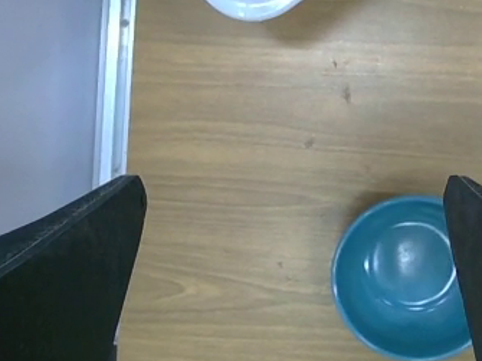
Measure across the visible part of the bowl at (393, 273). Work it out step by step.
Actual size ≈ 11.2 cm
Opposite edges: (378, 204), (411, 360)
Apparent size = √((411 − 378)² + (360 − 204)²) = 159 px
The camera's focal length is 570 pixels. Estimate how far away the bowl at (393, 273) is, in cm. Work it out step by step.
Distance from the camera = focal length × actual size / apparent size = 570 × 11.2 / 159 = 40.2 cm
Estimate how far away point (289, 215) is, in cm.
43.9
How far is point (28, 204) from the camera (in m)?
0.400
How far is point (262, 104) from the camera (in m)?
0.439
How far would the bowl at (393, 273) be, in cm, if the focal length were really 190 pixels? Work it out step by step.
Distance from the camera = focal length × actual size / apparent size = 190 × 11.2 / 159 = 13.4 cm
